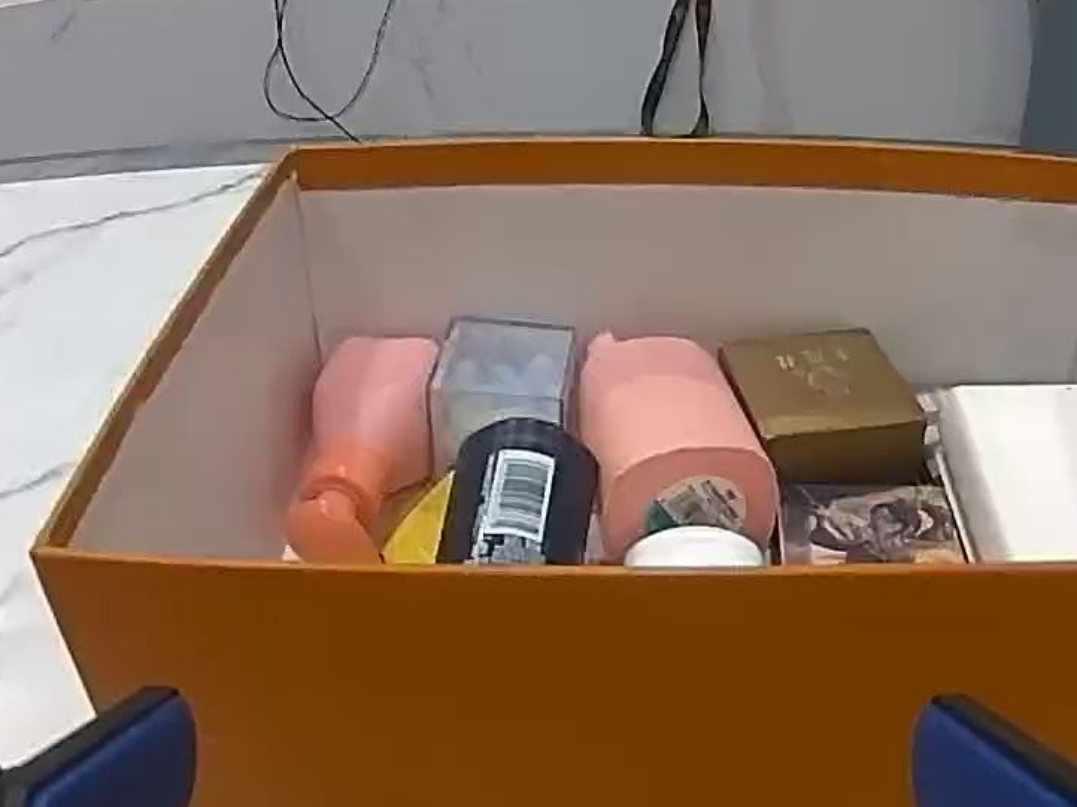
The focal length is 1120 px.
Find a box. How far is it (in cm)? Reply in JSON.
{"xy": [406, 739], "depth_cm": 22.2}
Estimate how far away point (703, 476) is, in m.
0.334
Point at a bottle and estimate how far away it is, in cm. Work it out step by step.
Location: (372, 382)
Edge pixels: (310, 437), (430, 463)
Apparent size = sqrt((430 - 310)^2 + (463 - 437)^2) = 123 px
True size: about 4.2 cm
Distance = focal length * true size / apparent size = 1120 * 4.2 / 123 = 38.2 cm
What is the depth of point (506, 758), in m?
0.223
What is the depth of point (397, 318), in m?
0.409
